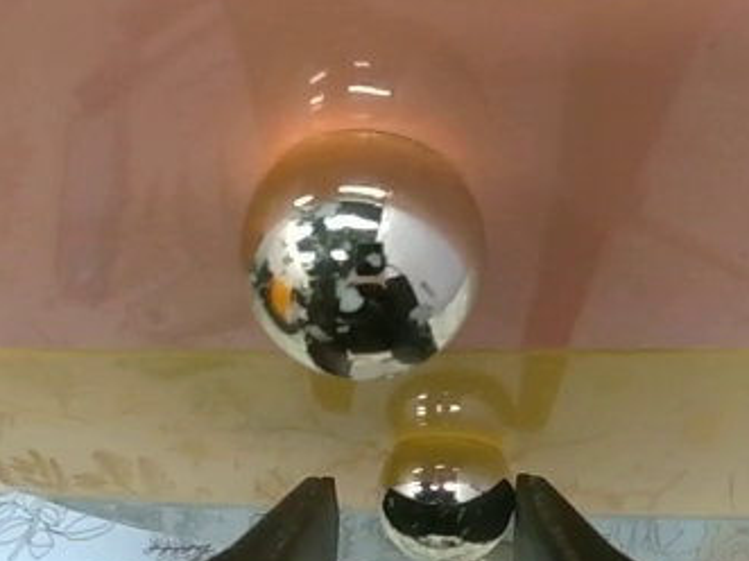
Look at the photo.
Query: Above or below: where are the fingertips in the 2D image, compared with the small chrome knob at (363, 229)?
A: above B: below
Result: B: below
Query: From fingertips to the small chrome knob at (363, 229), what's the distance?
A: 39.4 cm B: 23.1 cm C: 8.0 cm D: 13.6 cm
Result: C: 8.0 cm
